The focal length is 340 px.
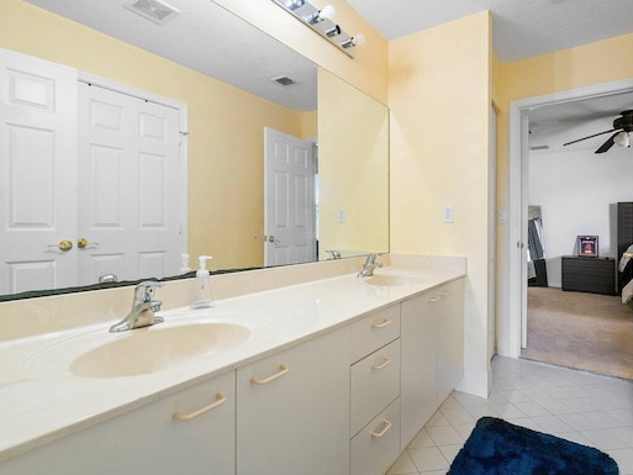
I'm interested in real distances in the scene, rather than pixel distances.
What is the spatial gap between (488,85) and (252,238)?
172 cm

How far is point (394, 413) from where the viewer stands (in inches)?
55.0

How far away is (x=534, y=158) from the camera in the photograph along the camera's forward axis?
565cm

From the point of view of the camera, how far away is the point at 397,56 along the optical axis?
240 cm

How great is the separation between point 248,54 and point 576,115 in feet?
12.9

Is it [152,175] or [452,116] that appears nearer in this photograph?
[152,175]

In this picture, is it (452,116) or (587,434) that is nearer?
(587,434)

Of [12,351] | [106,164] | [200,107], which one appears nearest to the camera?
[12,351]

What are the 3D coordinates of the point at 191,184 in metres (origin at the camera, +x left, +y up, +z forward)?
(0.46, 0.20, 1.31)

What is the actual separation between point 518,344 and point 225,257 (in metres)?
2.50

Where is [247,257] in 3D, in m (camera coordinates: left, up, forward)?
(0.29, -0.08, 1.51)

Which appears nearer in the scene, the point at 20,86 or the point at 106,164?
the point at 20,86

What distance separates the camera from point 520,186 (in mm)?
2646

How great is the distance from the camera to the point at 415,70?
7.63ft

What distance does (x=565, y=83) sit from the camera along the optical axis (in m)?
2.44

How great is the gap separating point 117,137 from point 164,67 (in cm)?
33

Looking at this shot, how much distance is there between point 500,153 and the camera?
2.70m

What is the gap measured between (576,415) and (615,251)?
4.56 m

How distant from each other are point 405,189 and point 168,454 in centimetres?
210

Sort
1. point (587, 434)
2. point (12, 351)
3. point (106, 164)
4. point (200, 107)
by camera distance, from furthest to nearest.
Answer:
point (587, 434) > point (200, 107) > point (106, 164) > point (12, 351)

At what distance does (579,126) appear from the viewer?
4.04 m

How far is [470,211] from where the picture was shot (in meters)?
2.10

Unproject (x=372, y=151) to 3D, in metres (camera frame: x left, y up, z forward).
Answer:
(-0.40, 0.61, 2.38)
